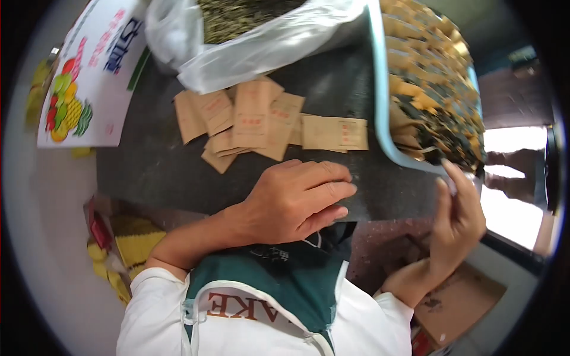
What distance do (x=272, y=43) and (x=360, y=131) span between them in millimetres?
198

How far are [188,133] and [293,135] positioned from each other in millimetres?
184

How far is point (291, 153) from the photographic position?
28.9 centimetres

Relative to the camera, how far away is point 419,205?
27.7cm

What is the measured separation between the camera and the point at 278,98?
27.5cm

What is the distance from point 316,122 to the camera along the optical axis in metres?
0.273

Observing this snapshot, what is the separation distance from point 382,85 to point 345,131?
0.102 meters

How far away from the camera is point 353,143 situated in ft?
0.895

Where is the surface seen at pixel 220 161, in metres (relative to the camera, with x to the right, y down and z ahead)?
(-0.099, -0.014, 0.280)

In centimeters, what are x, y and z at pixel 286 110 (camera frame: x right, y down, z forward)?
(0.6, -9.3, 27.4)

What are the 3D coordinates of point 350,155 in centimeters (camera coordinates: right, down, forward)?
(11.1, -2.5, 28.1)

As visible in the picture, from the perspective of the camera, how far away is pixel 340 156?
283 millimetres

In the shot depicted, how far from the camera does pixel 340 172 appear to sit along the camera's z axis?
19.1 cm

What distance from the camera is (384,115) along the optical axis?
191mm

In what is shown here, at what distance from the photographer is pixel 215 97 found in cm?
27.3
